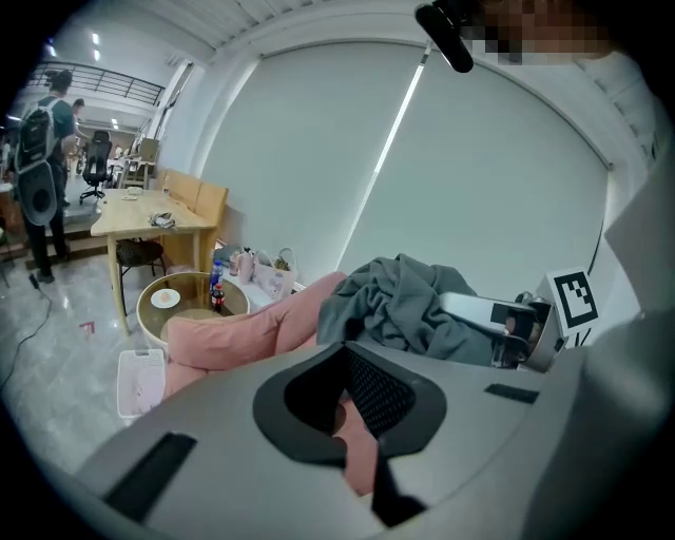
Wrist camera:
Determine whether point (x=231, y=175) or the pink seat @ (x=244, y=331) is closer to the camera. Reply in plain English.

Of the pink seat @ (x=244, y=331) and point (x=231, y=175), the one nearer the lens is the pink seat @ (x=244, y=331).

Let me know the depth of point (x=352, y=223). Report lengths in meters. Reply in plain English.

The depth of point (x=352, y=223) is 0.874 metres.

Along the camera's viewing axis, how much farther is point (x=292, y=161) than point (x=219, y=303) in meters? Reply in plain English.

The front-to-back separation from point (x=219, y=303) back to point (x=292, y=161) is 0.260 metres.

